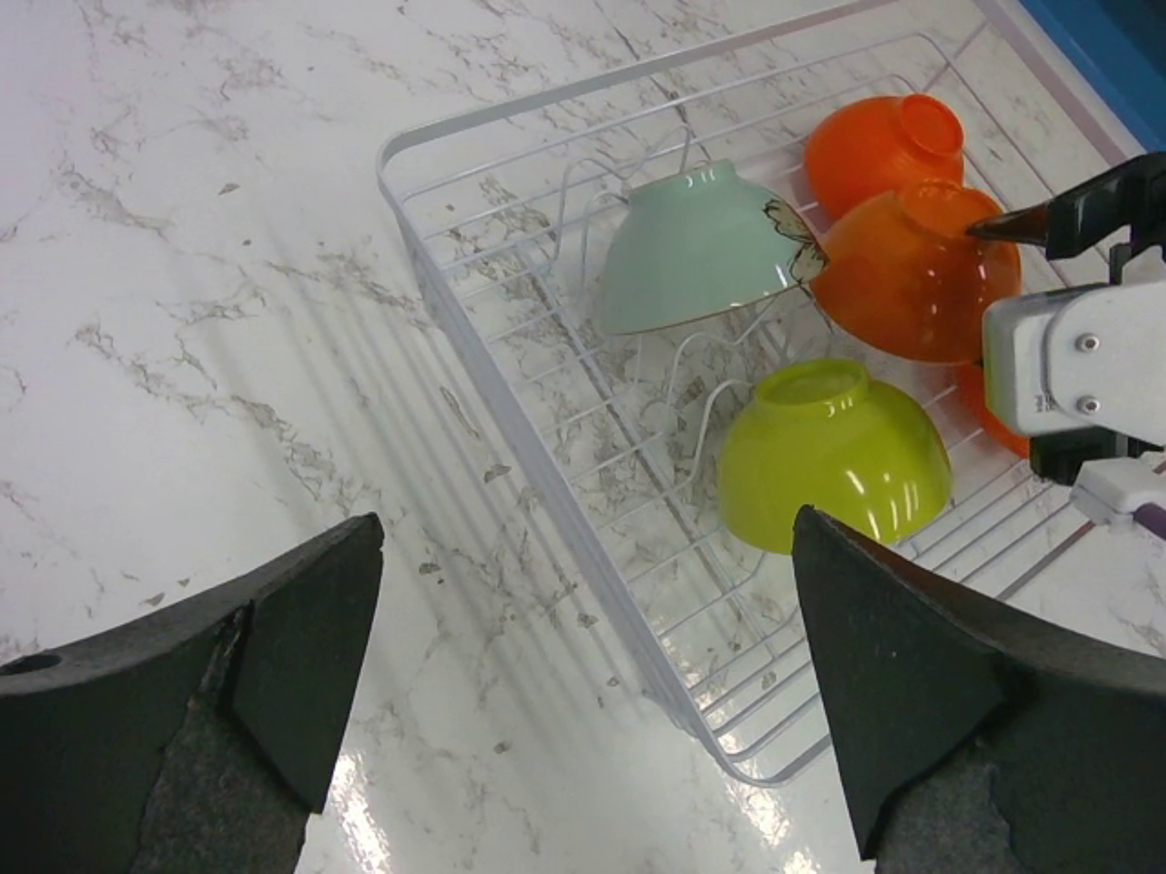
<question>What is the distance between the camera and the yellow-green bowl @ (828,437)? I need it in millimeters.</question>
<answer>310 mm</answer>
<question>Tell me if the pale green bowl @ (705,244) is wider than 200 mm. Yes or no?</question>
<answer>no</answer>
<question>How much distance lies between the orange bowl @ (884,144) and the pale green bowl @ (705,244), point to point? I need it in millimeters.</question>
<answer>200 mm</answer>
